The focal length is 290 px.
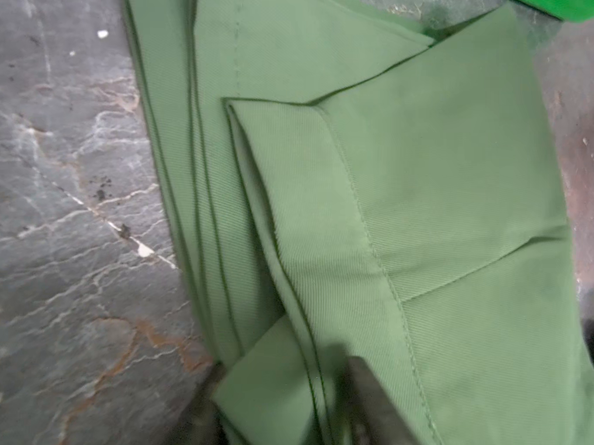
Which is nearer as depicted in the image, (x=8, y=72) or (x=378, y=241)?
(x=8, y=72)

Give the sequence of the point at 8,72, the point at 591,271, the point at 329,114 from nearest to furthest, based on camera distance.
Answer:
the point at 8,72, the point at 329,114, the point at 591,271

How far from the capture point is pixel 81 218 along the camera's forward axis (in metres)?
0.084

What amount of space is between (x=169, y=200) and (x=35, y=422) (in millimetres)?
63

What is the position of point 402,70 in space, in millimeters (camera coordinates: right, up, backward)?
(53, 72, -148)

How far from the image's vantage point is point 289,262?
9.7cm

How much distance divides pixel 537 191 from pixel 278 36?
19.8 centimetres

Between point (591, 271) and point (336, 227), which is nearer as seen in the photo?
point (336, 227)

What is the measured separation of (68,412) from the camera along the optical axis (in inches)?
3.02

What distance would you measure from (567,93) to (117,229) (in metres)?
0.404

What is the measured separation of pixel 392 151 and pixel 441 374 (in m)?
0.088

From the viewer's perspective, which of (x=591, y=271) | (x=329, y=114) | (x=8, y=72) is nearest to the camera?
(x=8, y=72)

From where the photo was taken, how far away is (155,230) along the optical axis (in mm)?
92

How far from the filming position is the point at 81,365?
0.079m

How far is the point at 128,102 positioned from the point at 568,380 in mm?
266

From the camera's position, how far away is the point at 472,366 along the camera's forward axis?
4.96 inches

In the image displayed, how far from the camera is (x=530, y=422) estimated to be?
0.481ft

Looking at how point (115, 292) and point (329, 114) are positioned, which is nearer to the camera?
point (115, 292)

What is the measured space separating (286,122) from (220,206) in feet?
0.125

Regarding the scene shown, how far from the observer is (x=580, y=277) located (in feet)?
0.789

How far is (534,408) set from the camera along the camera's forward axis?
15.2 cm

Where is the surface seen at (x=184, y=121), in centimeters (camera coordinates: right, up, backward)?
(-3.8, 3.2, -9.6)

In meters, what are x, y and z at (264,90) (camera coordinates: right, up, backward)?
(-0.012, 0.047, -0.109)
